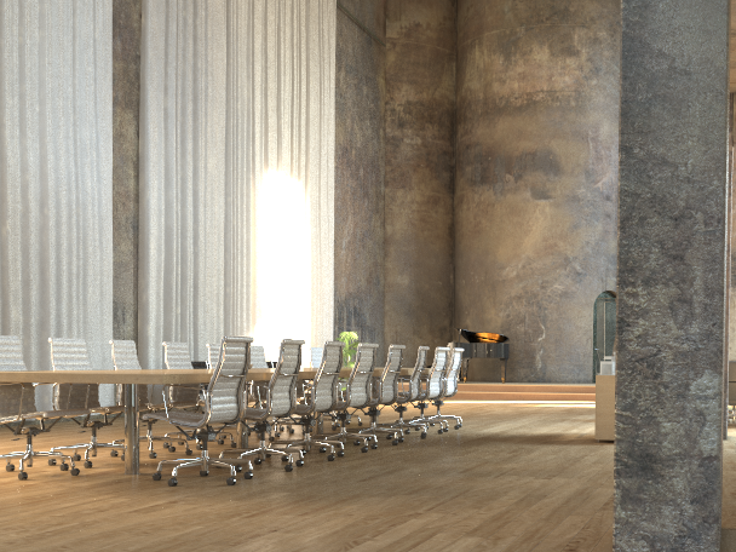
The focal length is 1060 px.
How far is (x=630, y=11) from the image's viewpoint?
4.61 m

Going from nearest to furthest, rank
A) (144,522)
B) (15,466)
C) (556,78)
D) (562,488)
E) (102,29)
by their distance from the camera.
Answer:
(144,522) → (562,488) → (15,466) → (102,29) → (556,78)

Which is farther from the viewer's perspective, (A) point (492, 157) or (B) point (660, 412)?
(A) point (492, 157)

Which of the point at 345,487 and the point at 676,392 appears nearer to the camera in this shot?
the point at 676,392

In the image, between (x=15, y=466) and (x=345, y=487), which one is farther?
(x=15, y=466)

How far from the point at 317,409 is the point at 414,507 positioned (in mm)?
3157

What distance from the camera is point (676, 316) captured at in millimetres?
4435

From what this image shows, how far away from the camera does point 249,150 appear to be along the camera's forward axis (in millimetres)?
19704

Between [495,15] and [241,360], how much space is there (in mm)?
21036

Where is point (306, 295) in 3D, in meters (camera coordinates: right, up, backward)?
(-1.24, -0.43, -22.07)

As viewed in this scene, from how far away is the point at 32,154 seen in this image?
547 inches

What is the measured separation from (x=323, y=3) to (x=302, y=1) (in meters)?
1.28

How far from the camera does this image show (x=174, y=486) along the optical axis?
7202mm

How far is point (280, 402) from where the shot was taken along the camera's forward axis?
8.37 metres

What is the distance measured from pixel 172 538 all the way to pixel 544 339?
2129cm

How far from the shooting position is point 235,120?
755 inches

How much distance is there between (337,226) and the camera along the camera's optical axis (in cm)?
2431

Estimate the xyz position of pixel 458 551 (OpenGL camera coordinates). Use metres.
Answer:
(0.40, -1.24, -4.69)

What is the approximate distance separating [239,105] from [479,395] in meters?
8.47

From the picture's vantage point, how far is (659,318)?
4.46m

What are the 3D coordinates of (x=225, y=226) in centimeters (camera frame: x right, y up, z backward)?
(-244, 82, -1884)

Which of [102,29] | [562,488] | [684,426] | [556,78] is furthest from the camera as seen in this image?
[556,78]

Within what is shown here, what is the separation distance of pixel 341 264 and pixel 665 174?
20139 mm
